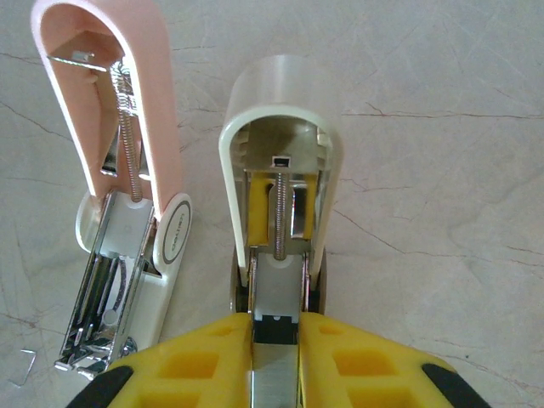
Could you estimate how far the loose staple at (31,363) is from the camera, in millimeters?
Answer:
117
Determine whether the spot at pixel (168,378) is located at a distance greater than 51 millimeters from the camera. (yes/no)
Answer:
yes
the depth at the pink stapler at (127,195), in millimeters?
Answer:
102
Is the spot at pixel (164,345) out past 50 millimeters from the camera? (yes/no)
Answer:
yes
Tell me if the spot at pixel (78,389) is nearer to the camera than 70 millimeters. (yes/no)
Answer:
no
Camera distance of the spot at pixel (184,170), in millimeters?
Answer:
124
